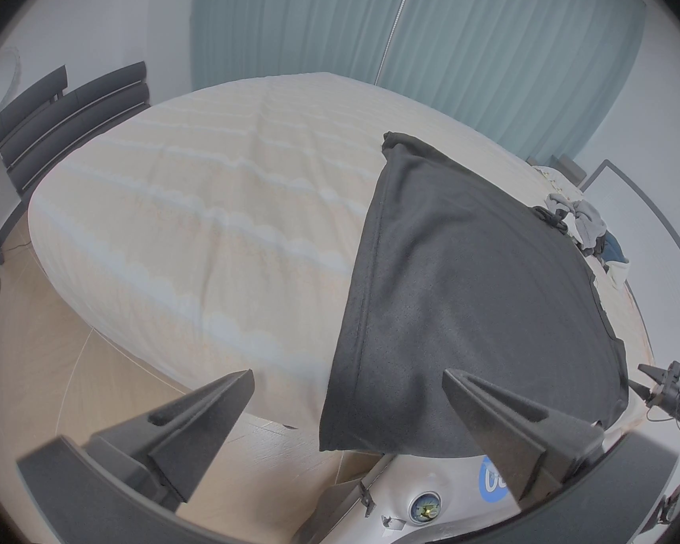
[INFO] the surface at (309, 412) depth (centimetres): 11.1
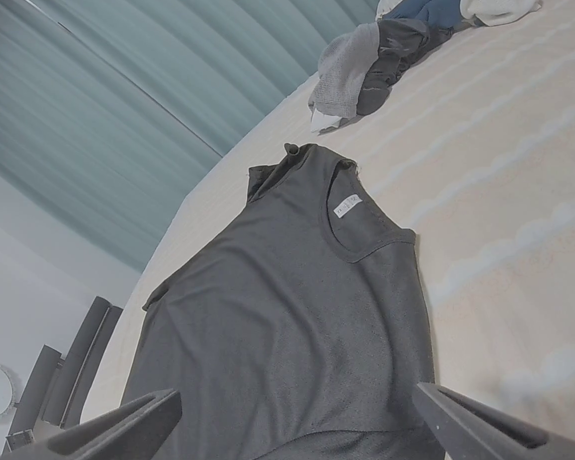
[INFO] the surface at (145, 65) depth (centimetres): 138.7
